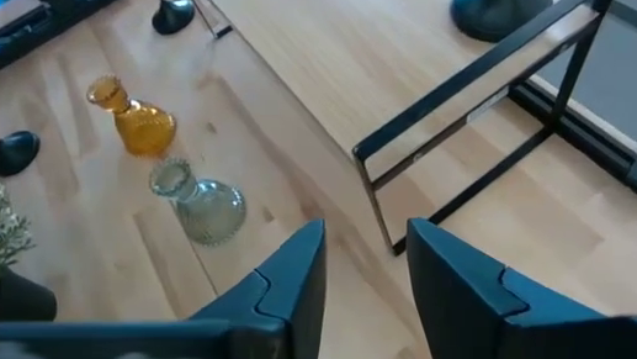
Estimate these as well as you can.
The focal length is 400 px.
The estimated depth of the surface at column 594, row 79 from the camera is 1.29 metres.
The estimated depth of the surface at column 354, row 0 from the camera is 0.32 metres.
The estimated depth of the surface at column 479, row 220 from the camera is 0.36 metres.
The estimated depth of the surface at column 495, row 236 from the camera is 0.35 metres.
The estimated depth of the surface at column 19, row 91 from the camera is 0.62 metres.
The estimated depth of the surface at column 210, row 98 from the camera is 0.52 metres.
